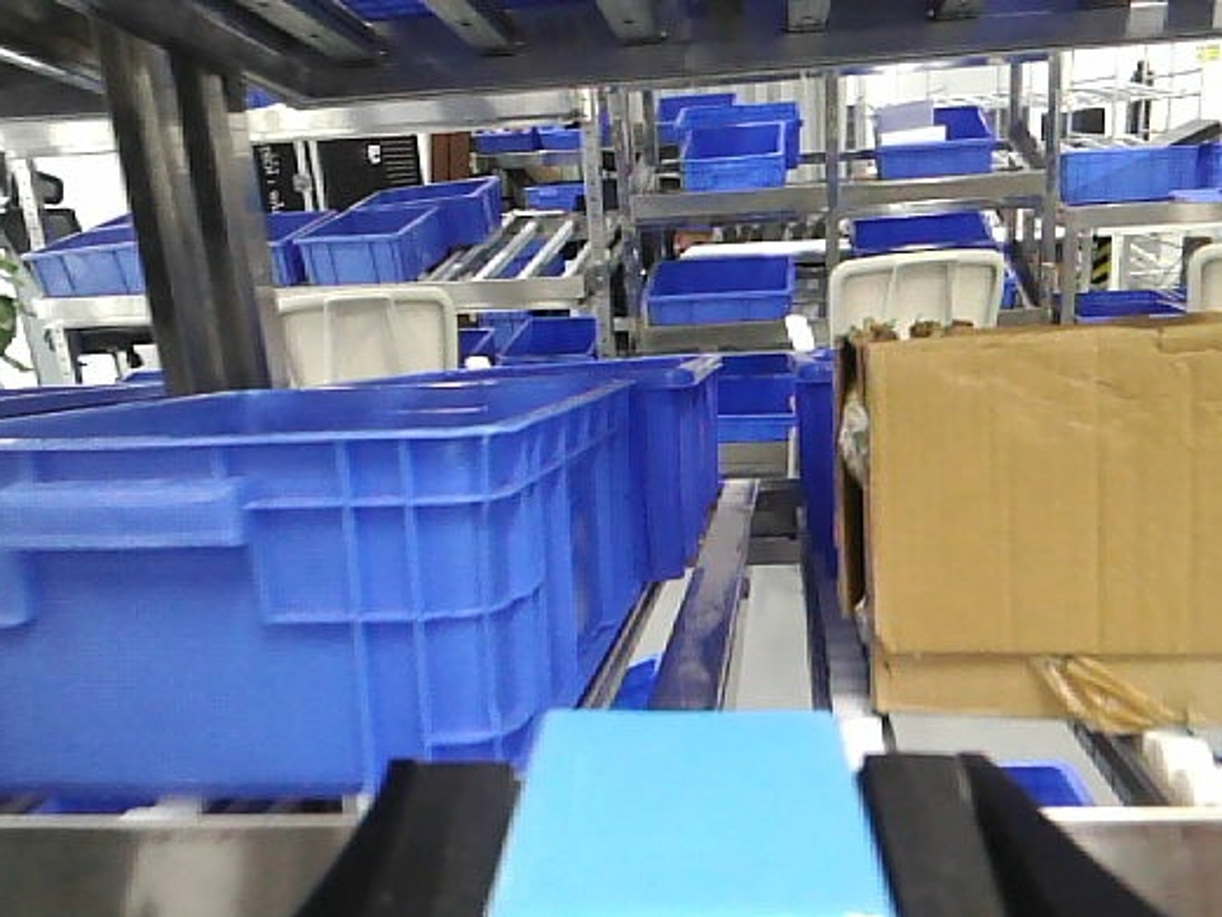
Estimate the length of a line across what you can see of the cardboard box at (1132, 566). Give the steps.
True size ≈ 18.7 cm
Edges: (1132, 324), (1132, 730)
Size in the image = 730 - 324 = 406 px
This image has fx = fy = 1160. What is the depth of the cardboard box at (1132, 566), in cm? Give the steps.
Depth = focal length · true size / size in the image = 1160 · 18.7 / 406 = 53.4 cm
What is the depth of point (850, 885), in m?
0.089
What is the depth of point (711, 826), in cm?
9.6
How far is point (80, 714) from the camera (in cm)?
51.5
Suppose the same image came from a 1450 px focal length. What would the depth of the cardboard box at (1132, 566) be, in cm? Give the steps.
Depth = focal length · true size / size in the image = 1450 · 18.7 / 406 = 66.8 cm
